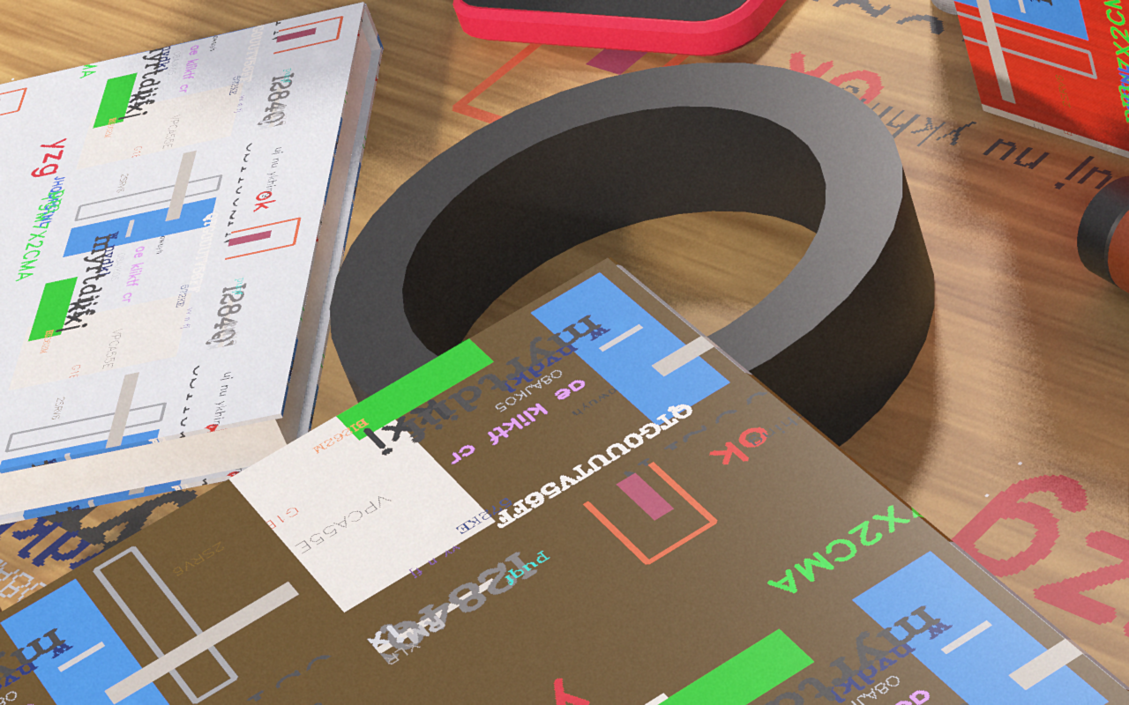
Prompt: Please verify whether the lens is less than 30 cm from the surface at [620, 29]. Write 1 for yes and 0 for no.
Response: 0

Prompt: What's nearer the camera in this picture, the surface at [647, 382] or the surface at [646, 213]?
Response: The surface at [647, 382]

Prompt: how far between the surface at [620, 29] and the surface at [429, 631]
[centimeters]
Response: 23.5 cm

